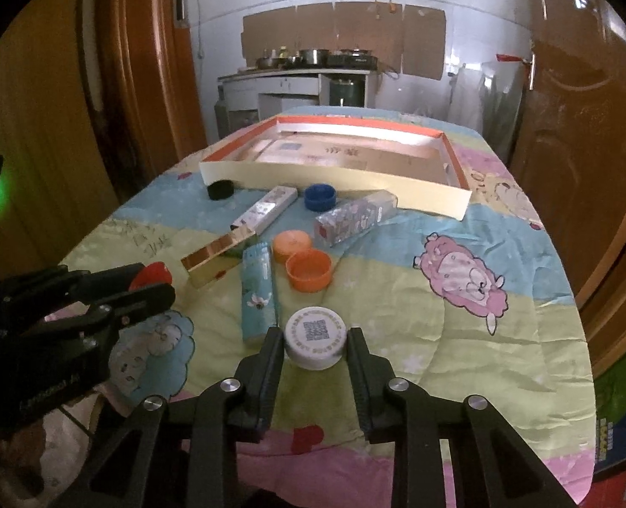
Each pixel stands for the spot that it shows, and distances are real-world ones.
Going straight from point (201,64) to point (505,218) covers 308.9 cm.
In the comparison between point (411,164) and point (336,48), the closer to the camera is point (411,164).
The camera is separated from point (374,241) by 20.3 cm.
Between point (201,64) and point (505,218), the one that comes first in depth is point (505,218).
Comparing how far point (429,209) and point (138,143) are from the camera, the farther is point (138,143).
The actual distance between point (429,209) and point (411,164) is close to 11.2 cm.
